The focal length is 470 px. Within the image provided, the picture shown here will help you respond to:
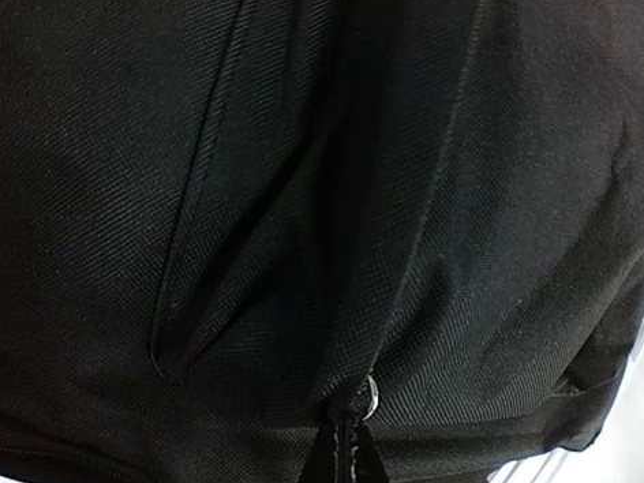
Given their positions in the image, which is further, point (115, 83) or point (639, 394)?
point (639, 394)

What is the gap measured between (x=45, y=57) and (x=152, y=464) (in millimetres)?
110

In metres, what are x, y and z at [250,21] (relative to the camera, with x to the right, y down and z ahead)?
(-0.019, -0.055, 0.106)

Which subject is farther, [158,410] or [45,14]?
[158,410]

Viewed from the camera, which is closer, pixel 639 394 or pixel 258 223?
pixel 258 223

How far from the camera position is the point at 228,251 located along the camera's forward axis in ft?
0.36

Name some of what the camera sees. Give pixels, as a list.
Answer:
- small metal ring [363, 399]

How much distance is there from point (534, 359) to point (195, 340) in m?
0.10

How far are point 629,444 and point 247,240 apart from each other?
1.457 feet

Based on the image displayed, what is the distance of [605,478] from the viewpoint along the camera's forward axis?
0.34 m

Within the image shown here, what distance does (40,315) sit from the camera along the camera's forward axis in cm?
10.3

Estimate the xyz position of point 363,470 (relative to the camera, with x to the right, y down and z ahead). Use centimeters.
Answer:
(0.7, 4.1, 7.6)

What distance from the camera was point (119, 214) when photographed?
100 mm

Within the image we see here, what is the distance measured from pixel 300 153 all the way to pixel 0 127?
7.6 centimetres

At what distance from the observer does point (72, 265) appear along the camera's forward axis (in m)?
0.10

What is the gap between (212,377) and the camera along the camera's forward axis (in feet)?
0.36

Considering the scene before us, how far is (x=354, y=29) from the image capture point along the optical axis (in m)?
0.11

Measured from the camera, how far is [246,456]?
0.12m
